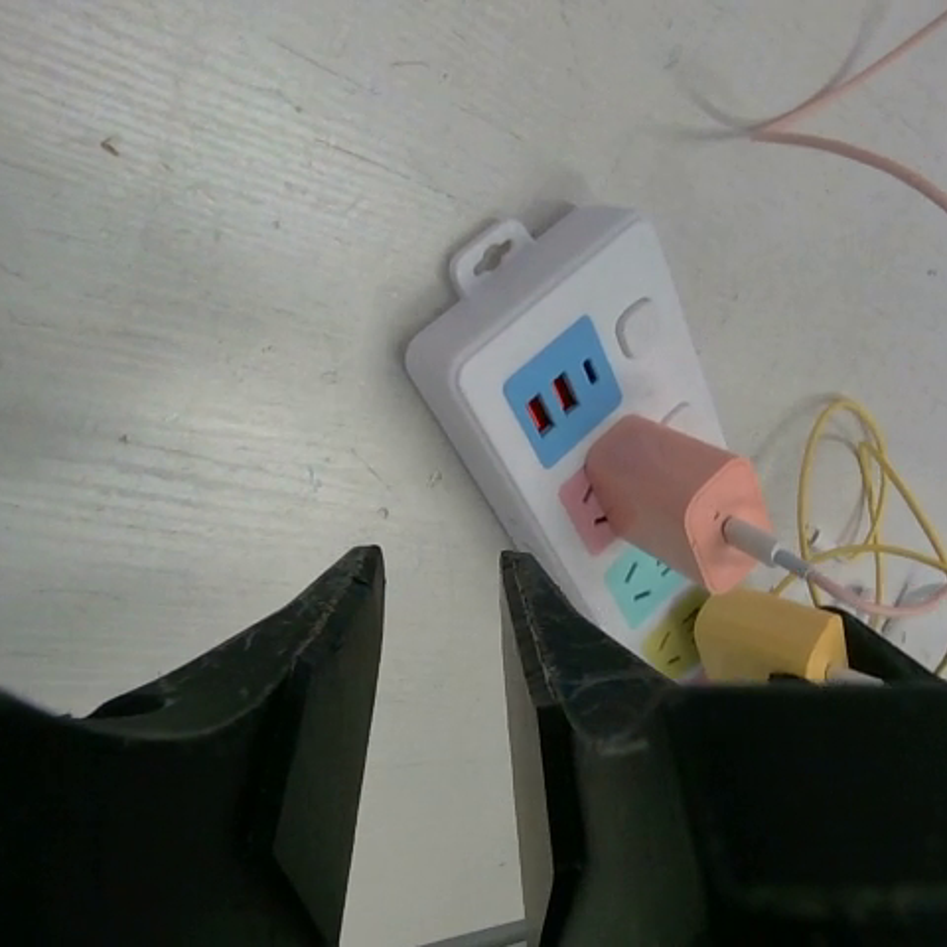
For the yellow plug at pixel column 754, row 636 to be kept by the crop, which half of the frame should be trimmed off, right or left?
left
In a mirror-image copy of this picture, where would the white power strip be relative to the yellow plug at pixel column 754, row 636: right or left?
right
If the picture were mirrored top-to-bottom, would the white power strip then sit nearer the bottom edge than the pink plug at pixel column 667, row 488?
yes
